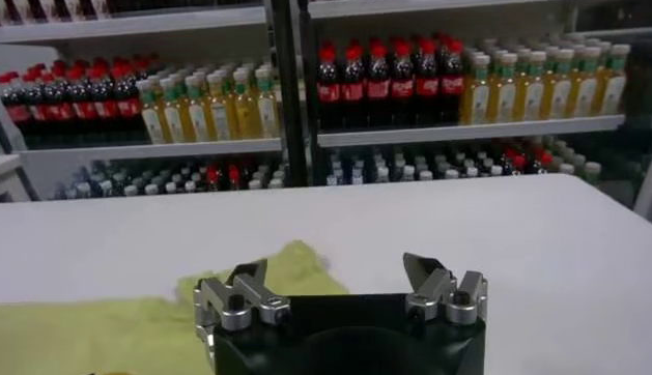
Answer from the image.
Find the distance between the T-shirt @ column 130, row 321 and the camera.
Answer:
33.2 centimetres.
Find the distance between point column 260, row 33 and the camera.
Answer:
122.8 centimetres.
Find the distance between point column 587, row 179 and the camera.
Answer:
104.6 centimetres.
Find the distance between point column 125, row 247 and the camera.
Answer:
44.8 centimetres.
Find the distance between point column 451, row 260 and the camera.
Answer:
37.8 centimetres.
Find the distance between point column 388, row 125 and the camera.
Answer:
103.8 centimetres.
